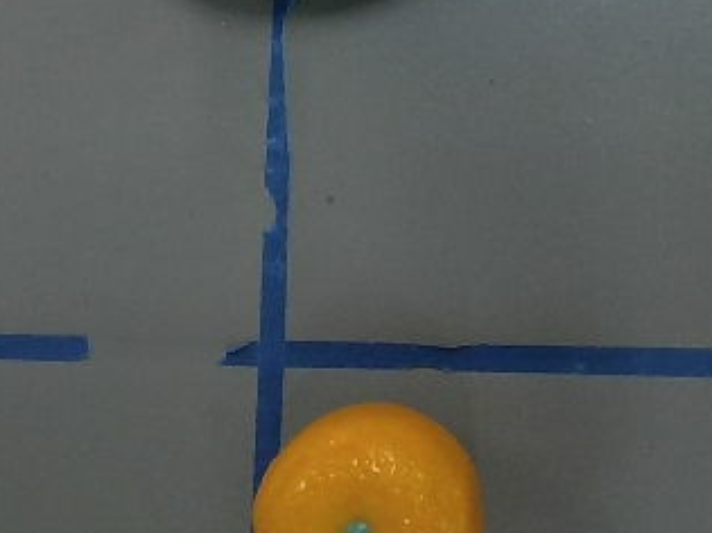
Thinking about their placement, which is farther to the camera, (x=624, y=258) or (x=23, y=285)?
(x=23, y=285)

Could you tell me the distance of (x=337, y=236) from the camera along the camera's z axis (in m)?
0.390

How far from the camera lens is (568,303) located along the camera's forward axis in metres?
0.372

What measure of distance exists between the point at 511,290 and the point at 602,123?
0.226 feet

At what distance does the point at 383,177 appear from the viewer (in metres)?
0.388

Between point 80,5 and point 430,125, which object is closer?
point 430,125

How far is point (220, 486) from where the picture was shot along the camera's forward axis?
39.3 centimetres

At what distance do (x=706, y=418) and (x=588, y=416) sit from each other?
0.040 meters

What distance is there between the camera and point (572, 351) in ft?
1.216

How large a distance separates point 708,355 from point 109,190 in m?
0.231

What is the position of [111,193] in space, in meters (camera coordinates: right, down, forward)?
(-0.095, -0.029, 0.409)

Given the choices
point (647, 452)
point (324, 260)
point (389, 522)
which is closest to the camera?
point (389, 522)

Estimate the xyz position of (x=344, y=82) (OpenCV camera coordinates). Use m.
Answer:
(-0.004, -0.070, 0.393)

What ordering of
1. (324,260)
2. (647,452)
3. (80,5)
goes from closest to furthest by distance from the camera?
(647,452)
(324,260)
(80,5)

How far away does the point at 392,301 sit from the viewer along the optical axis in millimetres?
385

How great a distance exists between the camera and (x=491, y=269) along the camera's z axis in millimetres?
378

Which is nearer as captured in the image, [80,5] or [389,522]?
[389,522]

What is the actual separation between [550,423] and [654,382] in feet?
0.127

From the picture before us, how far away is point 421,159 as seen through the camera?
15.16 inches

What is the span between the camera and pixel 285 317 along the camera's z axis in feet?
1.286

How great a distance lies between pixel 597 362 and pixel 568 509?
0.169ft

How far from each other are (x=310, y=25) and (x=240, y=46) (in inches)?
1.13

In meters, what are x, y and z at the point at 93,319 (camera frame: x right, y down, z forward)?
(-0.100, 0.020, 0.407)
